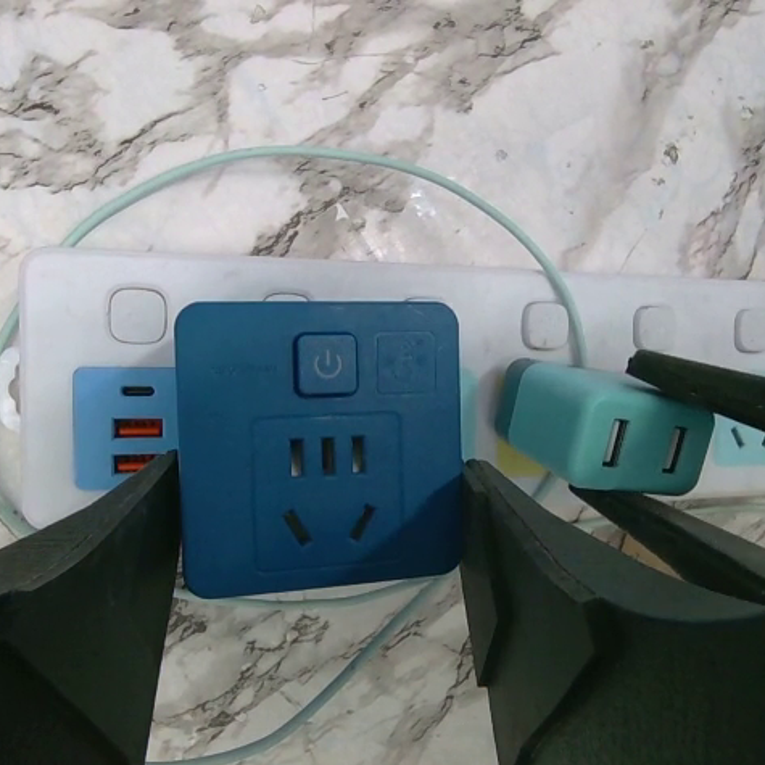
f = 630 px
Sweeping a sheet leftward across the whole view, which ends up covered last: the dark blue cube adapter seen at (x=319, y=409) or the teal two-port plug?
the dark blue cube adapter
If the teal two-port plug were shoved sideways into the dark blue cube adapter, which side of the teal two-port plug would take the hit, right or left, as the camera sees it?
left
